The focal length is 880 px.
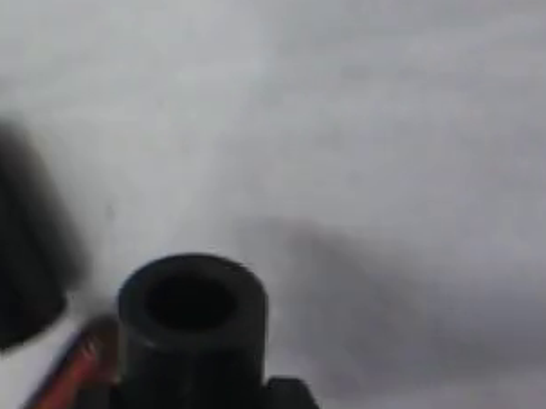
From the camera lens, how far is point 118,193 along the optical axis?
122 mm

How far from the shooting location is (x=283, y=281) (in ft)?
0.394

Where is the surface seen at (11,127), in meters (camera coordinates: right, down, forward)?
(-0.037, -0.011, 0.123)

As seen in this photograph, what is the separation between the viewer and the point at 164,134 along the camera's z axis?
0.115 meters

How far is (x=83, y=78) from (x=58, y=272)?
0.033 metres

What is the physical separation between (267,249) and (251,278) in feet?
0.037

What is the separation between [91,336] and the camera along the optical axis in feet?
0.435

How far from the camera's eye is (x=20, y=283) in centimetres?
12.3

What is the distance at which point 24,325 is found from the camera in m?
0.123

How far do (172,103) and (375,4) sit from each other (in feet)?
0.096

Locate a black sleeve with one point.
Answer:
(191,325)

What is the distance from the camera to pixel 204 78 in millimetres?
109

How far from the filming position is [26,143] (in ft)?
0.404

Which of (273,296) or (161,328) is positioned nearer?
(161,328)

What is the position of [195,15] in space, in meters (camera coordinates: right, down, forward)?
(-0.009, -0.023, 0.106)

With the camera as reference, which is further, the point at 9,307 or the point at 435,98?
the point at 9,307
